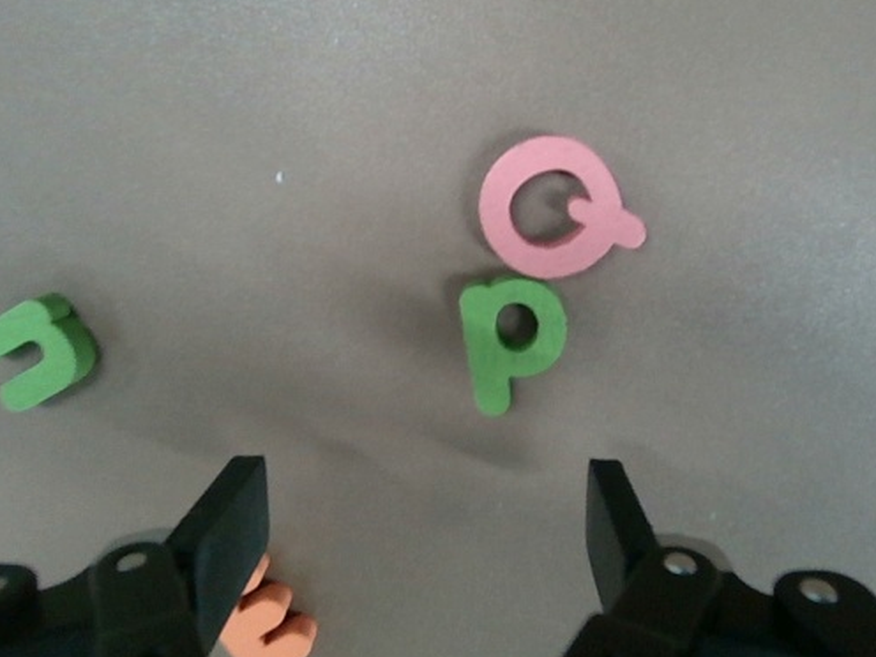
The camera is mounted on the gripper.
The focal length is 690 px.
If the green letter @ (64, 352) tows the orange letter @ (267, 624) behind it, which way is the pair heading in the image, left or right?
left

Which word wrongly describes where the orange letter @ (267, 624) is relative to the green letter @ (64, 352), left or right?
left

